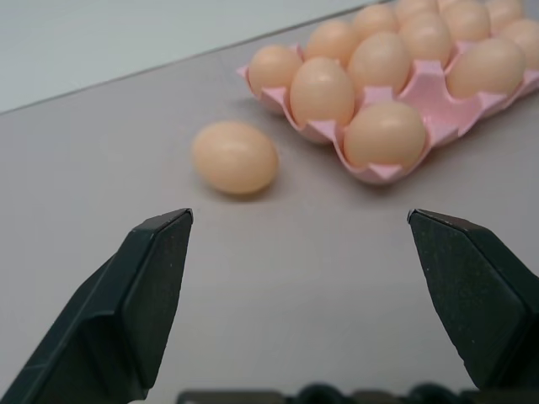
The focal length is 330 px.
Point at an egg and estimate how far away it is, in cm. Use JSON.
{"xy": [236, 157], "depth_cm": 16.9}
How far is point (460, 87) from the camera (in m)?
0.202
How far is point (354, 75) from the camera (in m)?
0.206
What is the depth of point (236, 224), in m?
0.174
